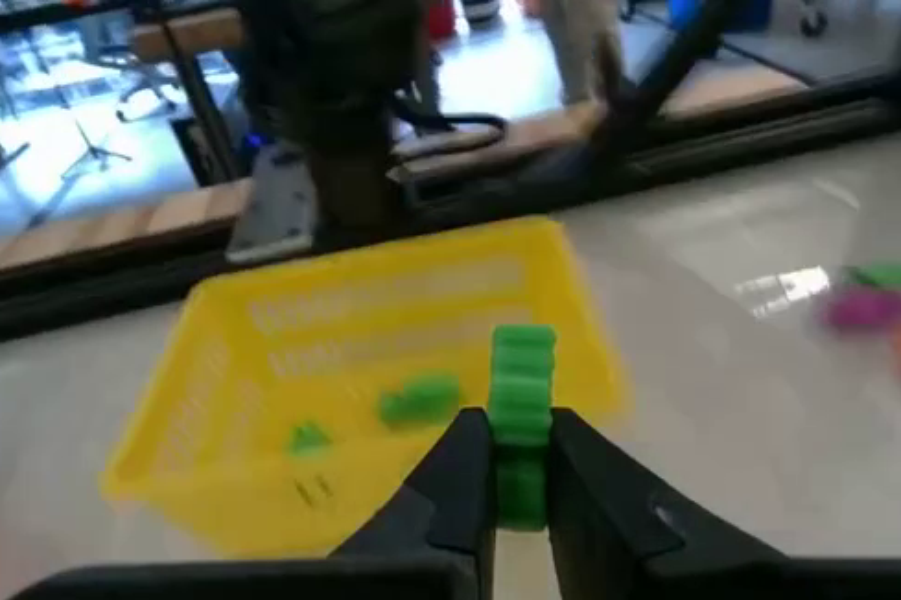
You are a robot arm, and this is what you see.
the small green trinket at (518, 398) maximum length:
34 mm
